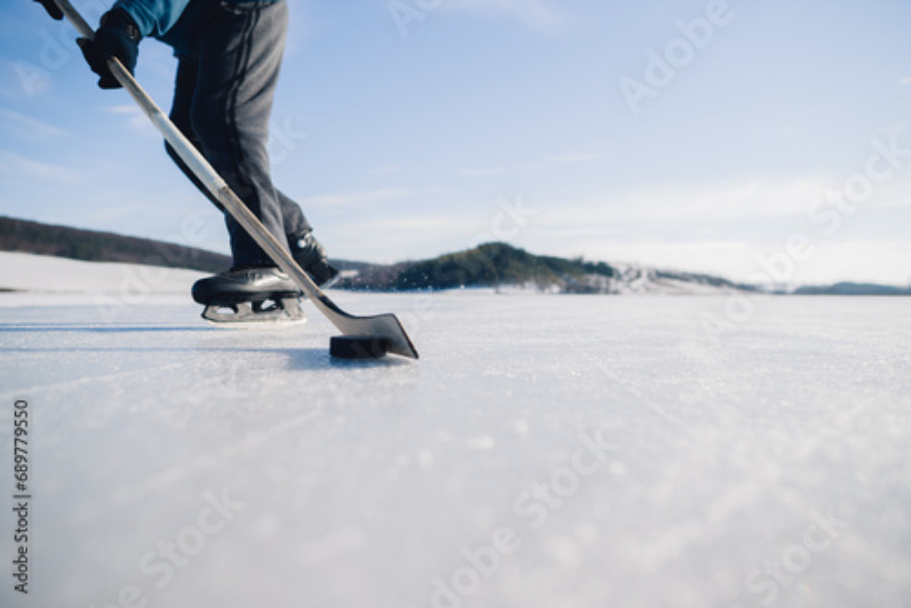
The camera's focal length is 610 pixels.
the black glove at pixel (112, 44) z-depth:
134 cm.
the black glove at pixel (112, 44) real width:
13 cm.
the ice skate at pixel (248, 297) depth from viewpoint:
159 cm.
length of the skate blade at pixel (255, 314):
28 cm.
